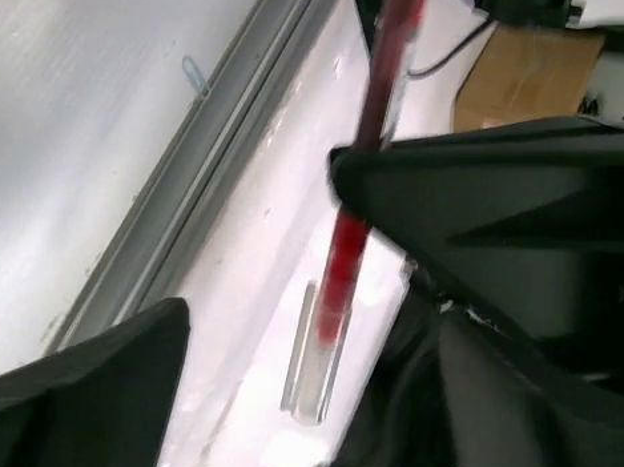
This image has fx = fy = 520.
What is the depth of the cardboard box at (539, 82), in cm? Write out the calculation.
Actual size ~ 16.3 cm
Edges: (468, 78), (585, 85)
Apparent size = sqrt((585 - 468)**2 + (85 - 78)**2) = 117 px
Distance = focal length * actual size / apparent size = 520 * 16.3 / 117 = 72.4 cm
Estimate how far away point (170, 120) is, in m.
0.27
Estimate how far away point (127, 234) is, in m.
0.27
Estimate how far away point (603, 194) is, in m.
0.12
